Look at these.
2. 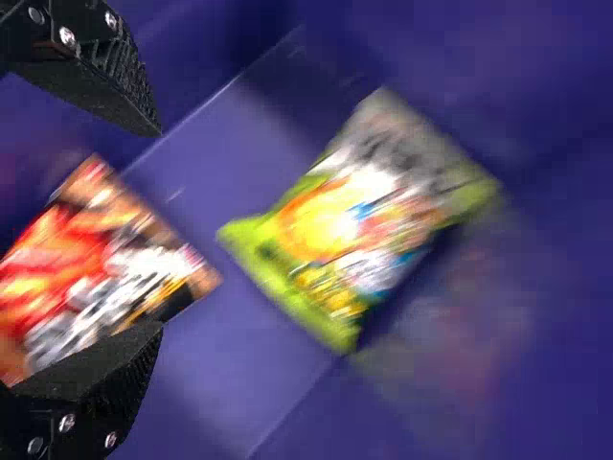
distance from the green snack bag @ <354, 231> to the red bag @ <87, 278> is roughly 242 millimeters
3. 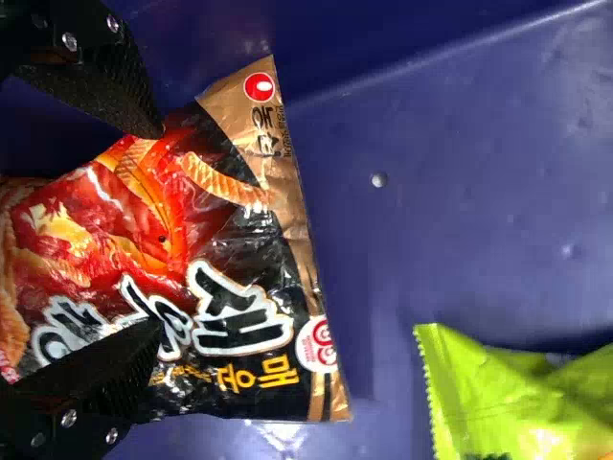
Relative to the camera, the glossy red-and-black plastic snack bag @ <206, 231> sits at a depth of 167 millimeters.
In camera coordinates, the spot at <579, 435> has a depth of 115 millimeters.
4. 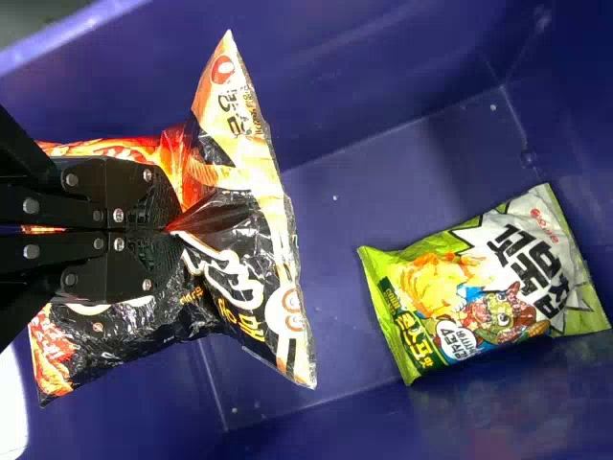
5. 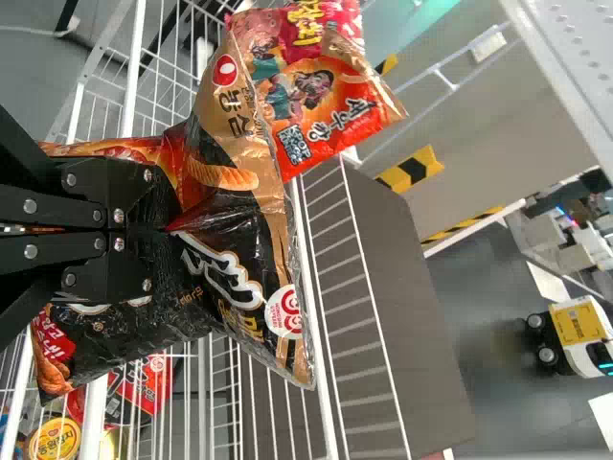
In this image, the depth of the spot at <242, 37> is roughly 569 millimeters.
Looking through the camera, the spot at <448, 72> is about 1670 millimeters away.
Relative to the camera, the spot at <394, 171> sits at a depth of 1727 millimeters.
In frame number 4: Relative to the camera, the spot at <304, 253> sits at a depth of 262 millimeters.
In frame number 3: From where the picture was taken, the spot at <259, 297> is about 165 millimeters away.
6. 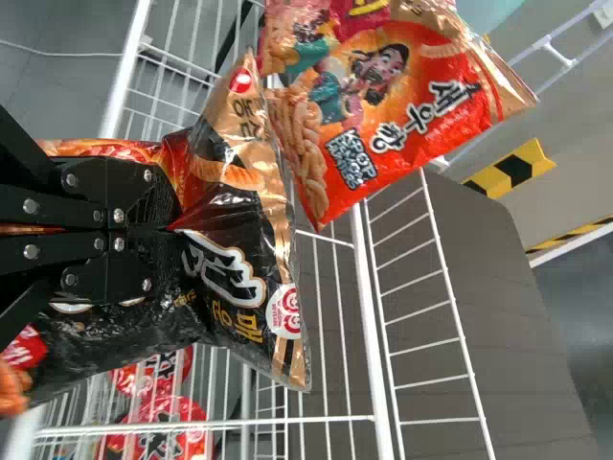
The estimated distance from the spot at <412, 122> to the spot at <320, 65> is 107 millimeters.
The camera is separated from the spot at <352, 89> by 352 millimeters.
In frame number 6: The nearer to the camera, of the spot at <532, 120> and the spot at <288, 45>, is the spot at <288, 45>.
